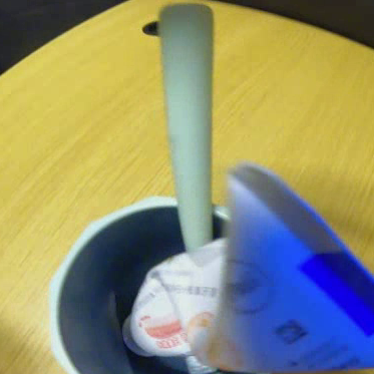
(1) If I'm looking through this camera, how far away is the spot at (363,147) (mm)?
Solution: 284 mm
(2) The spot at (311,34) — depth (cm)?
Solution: 38.8 cm
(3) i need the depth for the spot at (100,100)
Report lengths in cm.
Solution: 36.8 cm
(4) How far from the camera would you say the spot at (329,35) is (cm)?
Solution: 38.2 cm
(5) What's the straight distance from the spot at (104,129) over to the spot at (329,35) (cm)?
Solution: 34.6 cm
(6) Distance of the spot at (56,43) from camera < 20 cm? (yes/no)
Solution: no
